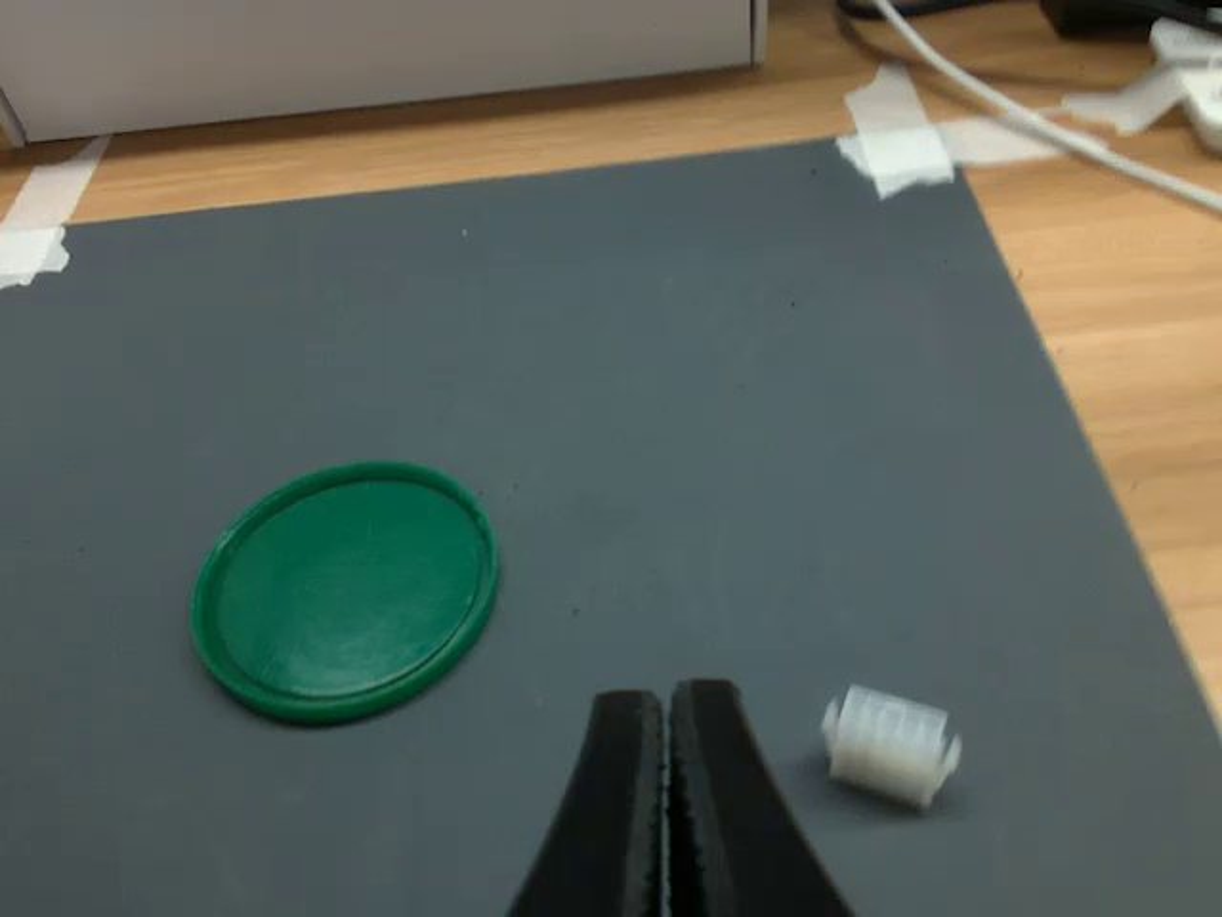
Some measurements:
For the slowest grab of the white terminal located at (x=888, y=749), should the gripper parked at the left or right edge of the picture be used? Left.
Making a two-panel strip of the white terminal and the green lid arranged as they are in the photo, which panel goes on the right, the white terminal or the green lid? The white terminal.
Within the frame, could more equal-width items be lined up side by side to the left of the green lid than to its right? No.
